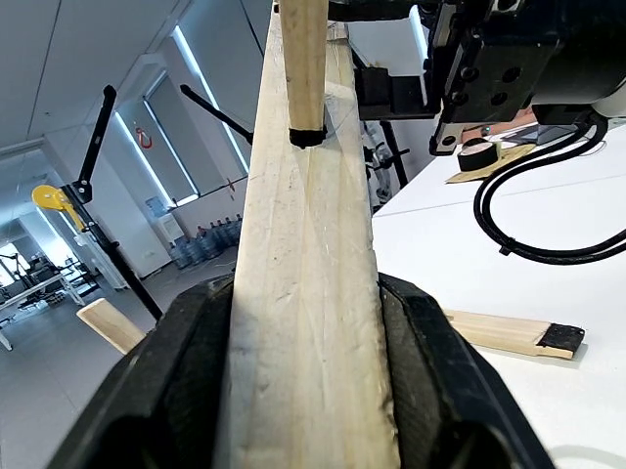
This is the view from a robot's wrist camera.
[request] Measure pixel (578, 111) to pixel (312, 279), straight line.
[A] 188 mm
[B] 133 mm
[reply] A
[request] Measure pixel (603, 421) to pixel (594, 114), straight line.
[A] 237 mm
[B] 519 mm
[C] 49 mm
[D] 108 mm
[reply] A
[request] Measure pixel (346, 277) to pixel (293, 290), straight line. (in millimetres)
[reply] 14 mm.
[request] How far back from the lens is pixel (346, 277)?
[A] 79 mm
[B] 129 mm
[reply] A
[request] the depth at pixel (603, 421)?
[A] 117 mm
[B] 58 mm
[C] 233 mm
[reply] C
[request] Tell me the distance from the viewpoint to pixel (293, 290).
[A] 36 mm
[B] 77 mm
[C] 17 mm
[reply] B
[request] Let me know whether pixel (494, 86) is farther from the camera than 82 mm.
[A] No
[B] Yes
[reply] B
